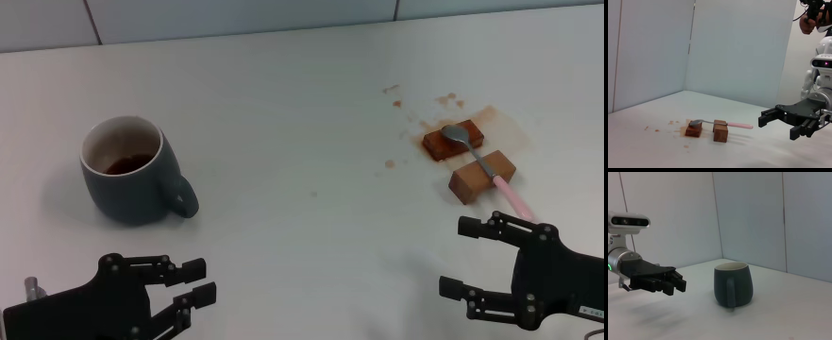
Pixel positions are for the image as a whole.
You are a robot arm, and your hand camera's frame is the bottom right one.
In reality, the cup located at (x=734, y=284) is 91 millimeters wide.
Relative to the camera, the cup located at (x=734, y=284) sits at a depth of 464 millimeters.
